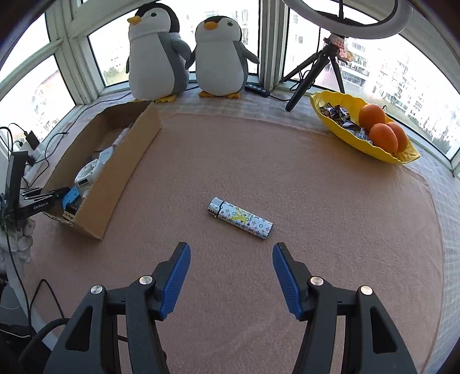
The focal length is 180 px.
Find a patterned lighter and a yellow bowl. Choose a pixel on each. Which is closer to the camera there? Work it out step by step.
Patterned lighter: pixel (222, 209), depth ≈ 22.1 cm
Yellow bowl: pixel (318, 99), depth ≈ 31.4 cm
Depths: 22.1 < 31.4
Answer: patterned lighter
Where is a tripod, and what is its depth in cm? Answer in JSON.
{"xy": [320, 64], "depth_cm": 25.6}
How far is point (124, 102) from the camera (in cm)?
43.6
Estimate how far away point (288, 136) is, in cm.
30.4
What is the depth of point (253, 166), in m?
0.268
